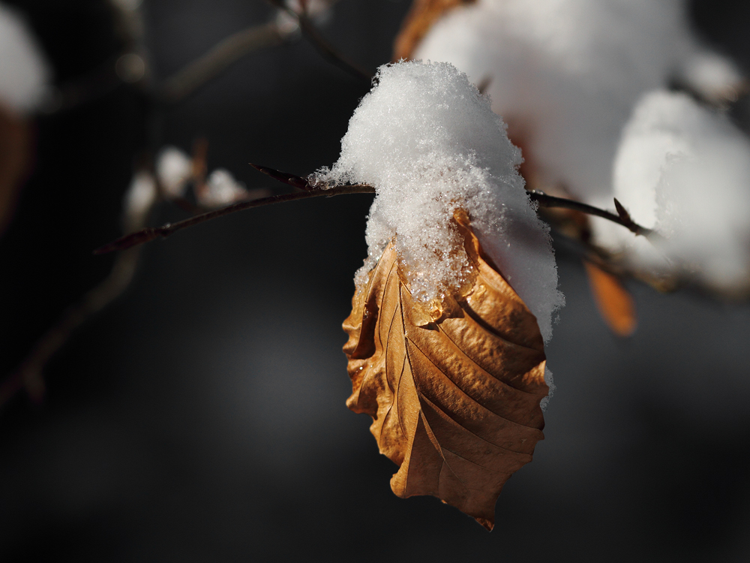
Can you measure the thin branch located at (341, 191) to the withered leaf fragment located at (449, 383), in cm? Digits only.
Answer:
4
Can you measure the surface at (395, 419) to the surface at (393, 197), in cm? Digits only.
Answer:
4
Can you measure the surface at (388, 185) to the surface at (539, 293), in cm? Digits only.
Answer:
4
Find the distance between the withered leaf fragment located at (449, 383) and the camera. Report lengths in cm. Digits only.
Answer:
10
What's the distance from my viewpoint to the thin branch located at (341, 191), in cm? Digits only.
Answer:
9
